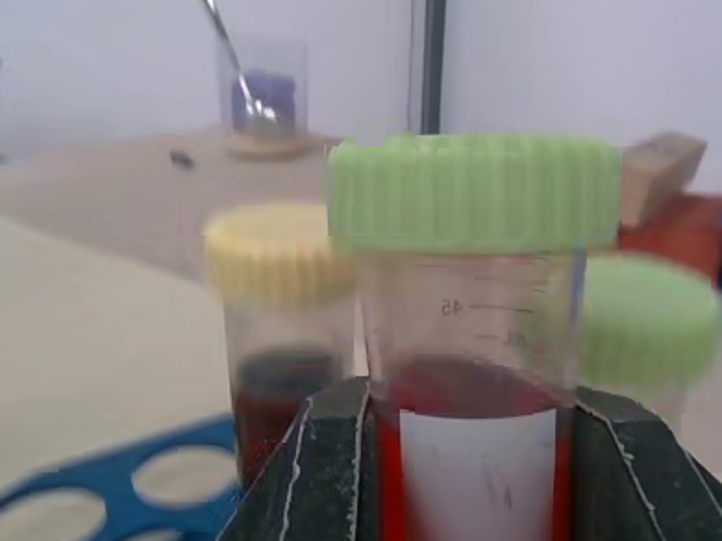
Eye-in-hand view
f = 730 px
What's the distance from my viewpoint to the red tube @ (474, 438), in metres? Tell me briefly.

The estimated depth of the red tube @ (474, 438) from the camera is 0.075 m.

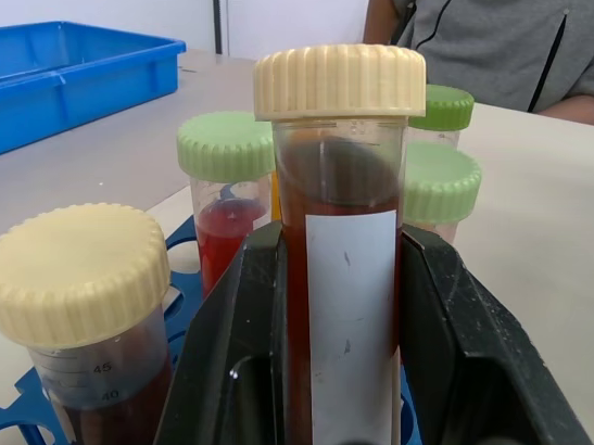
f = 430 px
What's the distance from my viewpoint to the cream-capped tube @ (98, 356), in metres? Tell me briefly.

The estimated depth of the cream-capped tube @ (98, 356) from the camera is 0.091 m.

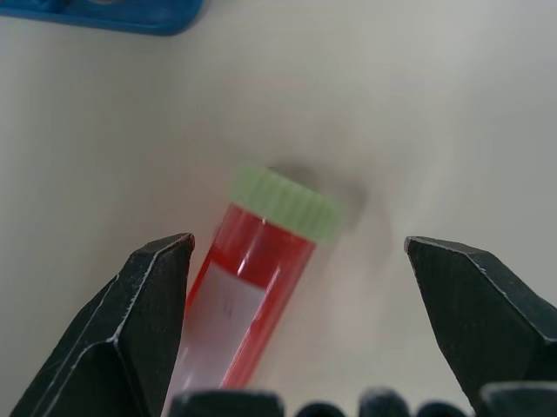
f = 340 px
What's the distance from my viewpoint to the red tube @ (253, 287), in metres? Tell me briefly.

The estimated depth of the red tube @ (253, 287) from the camera is 0.100 m.

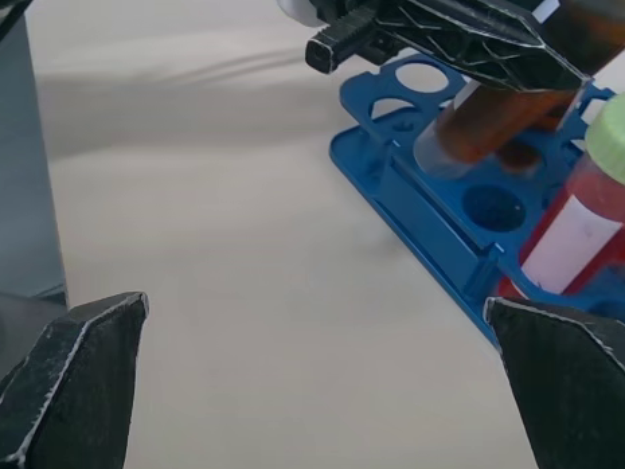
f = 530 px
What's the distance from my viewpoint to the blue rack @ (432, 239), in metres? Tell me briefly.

The estimated depth of the blue rack @ (432, 239) from the camera is 0.256 m.

